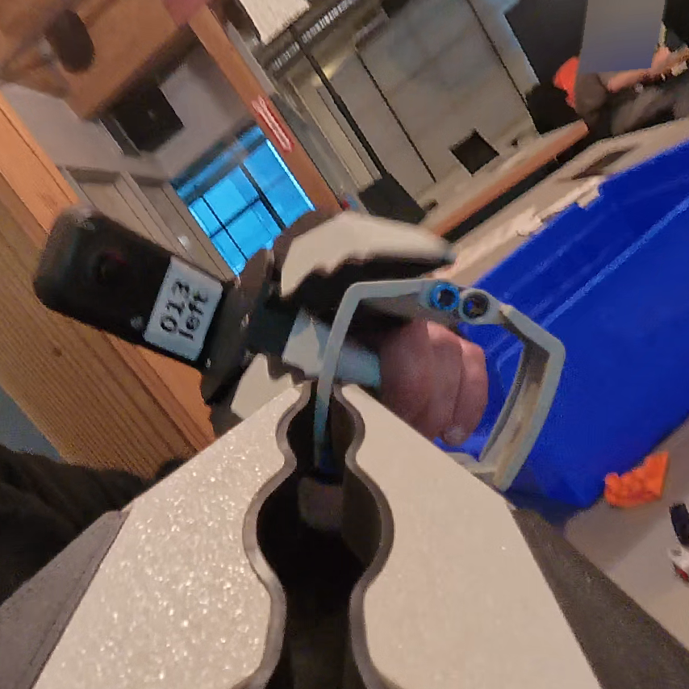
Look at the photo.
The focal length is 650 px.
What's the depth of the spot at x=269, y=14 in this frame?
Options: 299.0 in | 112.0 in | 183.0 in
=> 112.0 in
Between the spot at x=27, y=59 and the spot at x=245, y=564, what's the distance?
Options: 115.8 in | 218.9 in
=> 218.9 in
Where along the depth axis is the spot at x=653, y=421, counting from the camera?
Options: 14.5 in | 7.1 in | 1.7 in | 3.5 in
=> 14.5 in
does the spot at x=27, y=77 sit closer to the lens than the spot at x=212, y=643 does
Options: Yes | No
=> No
